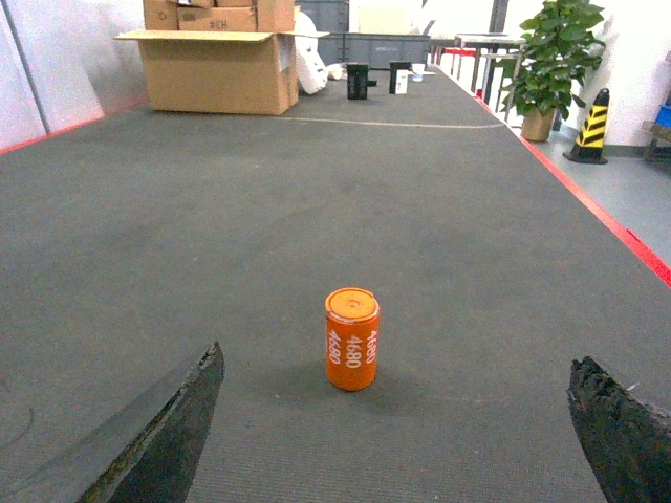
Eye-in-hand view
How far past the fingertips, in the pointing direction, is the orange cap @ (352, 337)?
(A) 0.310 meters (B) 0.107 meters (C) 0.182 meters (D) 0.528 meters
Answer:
C
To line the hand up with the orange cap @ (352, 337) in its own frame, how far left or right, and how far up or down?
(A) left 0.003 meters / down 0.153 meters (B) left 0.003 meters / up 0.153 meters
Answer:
A
